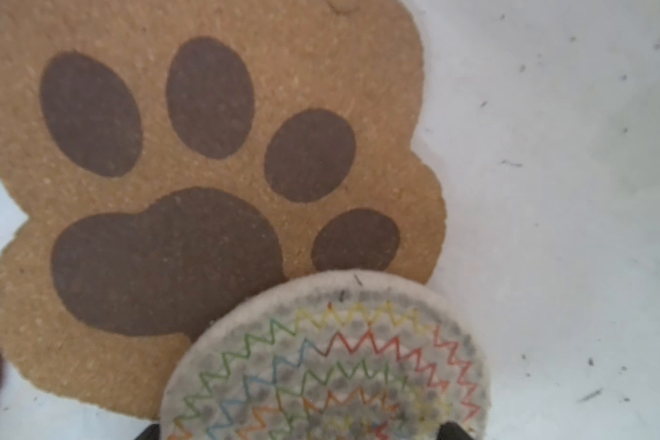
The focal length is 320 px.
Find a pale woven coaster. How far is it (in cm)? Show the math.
Pixel: (313, 393)
Edges: (163, 400), (488, 397)
Apparent size = sqrt((488 - 163)**2 + (400 - 397)**2) = 325 px
Real size ~ 9.2 cm
Distance from the camera = focal length * real size / apparent size = 320 * 9.2 / 325 = 9.1 cm
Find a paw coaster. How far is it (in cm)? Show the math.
Pixel: (195, 106)
Edges: (19, 204), (410, 149)
Apparent size = sqrt((410 - 19)**2 + (204 - 149)**2) = 395 px
Real size ~ 9.9 cm
Distance from the camera = focal length * real size / apparent size = 320 * 9.9 / 395 = 8.0 cm
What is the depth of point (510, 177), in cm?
9.8
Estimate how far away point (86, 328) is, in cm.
8.4
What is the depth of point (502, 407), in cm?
11.7
